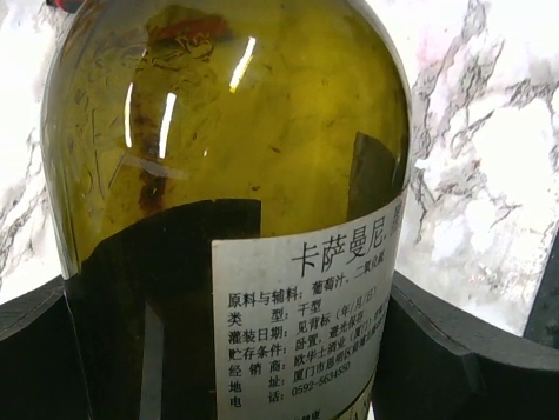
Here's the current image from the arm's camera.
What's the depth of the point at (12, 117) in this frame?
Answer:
33.1 cm.
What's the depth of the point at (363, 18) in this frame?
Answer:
8.0 cm.
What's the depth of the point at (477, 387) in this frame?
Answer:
6.7 cm.
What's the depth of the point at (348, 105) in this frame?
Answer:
7.2 cm.
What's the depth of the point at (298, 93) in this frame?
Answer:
6.8 cm.
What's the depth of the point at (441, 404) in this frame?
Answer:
8.0 cm.
